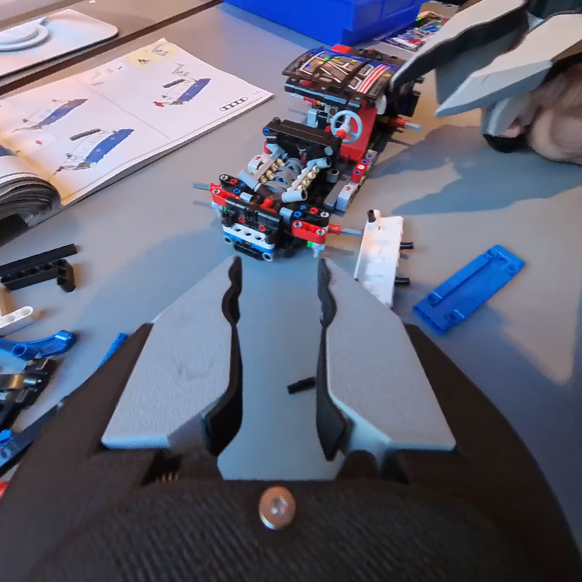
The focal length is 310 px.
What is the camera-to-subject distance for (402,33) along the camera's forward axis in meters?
0.46

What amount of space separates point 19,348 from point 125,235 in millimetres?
99

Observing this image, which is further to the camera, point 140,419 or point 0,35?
point 0,35

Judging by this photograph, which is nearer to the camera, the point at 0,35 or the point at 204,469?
the point at 204,469

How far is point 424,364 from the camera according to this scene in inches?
3.21

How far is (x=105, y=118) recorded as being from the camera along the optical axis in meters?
0.30

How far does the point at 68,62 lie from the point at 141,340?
47.3 cm

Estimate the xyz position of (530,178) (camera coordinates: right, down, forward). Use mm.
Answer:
(211, -100, 285)

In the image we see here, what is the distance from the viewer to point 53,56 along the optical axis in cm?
37.2

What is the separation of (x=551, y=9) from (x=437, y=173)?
0.12m

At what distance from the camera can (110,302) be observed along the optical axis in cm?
19.5

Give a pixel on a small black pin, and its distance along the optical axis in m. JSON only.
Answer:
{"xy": [301, 385], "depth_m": 0.168}

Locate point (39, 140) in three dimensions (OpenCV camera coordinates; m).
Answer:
(-0.227, -0.135, 0.273)

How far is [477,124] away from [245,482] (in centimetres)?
40.1

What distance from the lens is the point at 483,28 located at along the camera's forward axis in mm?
215

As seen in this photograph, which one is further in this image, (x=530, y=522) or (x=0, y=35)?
(x=0, y=35)

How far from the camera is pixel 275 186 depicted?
21.6 centimetres

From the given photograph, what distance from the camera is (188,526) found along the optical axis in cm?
4.7
